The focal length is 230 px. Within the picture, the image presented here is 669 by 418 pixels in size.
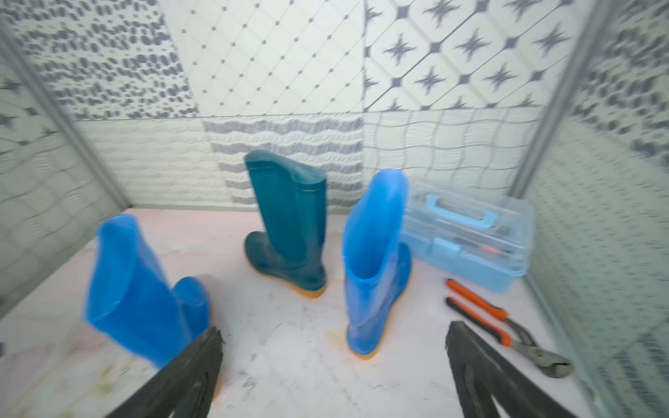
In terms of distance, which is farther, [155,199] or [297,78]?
[155,199]

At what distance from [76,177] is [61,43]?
12.34 inches

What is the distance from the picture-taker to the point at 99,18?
49.4 centimetres

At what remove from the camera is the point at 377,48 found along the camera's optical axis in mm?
467

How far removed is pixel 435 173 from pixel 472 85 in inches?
7.92

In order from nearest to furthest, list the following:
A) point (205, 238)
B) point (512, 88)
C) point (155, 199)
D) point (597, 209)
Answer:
point (597, 209), point (512, 88), point (205, 238), point (155, 199)

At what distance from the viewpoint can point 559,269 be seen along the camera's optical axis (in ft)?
1.659

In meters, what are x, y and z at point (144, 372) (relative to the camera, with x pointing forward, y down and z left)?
(0.412, 0.275, 0.328)

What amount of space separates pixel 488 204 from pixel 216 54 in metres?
0.665

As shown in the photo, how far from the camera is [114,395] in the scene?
0.388 m

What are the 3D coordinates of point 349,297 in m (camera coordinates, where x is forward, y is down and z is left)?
(0.256, 0.094, -0.020)

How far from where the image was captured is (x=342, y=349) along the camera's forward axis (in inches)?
16.59

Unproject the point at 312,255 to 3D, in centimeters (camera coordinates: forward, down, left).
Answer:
(41.4, 8.3, 3.2)

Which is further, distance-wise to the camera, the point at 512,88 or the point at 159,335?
the point at 512,88

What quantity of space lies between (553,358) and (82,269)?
102.2 centimetres

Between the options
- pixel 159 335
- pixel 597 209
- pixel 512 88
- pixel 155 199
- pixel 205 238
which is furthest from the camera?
pixel 155 199

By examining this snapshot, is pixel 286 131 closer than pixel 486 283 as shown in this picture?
No

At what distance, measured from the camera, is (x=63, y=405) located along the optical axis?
1.254 feet

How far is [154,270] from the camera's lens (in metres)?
0.274

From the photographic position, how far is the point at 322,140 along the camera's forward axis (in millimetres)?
589

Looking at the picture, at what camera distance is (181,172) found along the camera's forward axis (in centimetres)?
69.2

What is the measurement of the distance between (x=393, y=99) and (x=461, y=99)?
0.473ft

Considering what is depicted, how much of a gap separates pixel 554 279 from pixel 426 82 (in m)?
0.493
